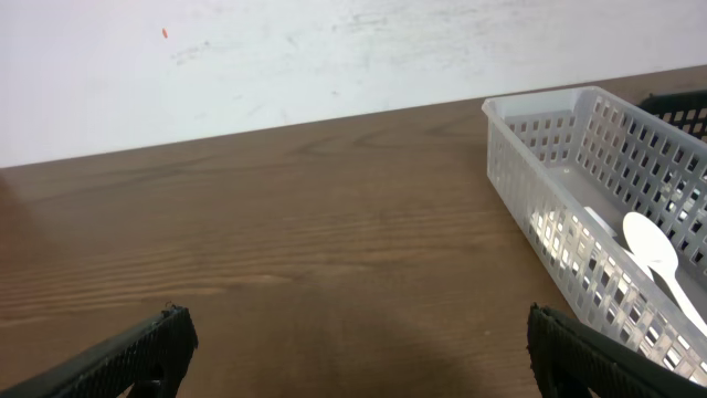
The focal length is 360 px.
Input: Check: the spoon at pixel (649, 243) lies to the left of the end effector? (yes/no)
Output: no
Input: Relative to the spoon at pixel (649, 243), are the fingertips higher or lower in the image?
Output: The fingertips are lower in the image.
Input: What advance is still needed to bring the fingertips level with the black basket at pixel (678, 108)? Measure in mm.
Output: Approx. 287 mm.
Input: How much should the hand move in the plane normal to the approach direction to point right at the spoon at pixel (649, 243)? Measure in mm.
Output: Shift 241 mm to the right and 89 mm down.
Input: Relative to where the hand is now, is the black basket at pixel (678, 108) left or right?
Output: That's right.
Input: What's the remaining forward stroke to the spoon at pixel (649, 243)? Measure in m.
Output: The spoon at pixel (649, 243) is 0.177 m ahead.
